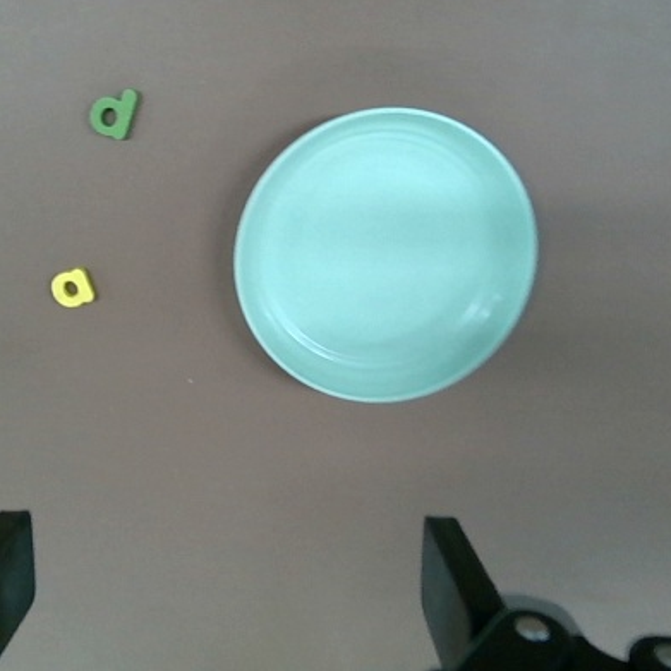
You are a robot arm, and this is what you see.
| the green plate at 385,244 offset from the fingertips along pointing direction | 29.7 cm. |
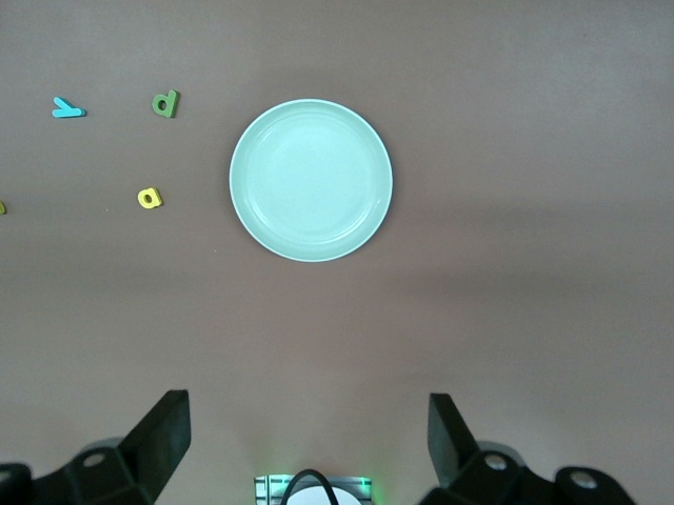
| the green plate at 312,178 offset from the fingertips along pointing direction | 36.7 cm. |
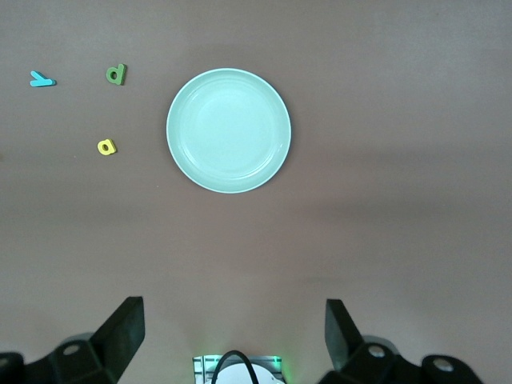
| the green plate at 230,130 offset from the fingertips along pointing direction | 36.6 cm. |
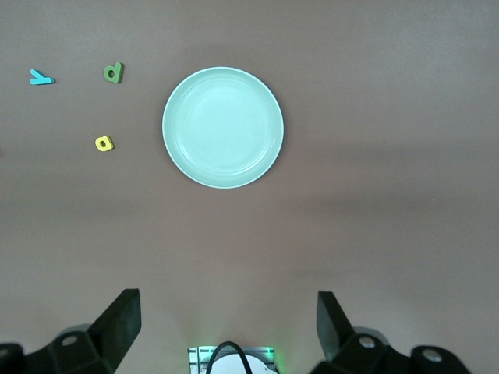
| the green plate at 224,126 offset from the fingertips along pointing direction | 36.6 cm. |
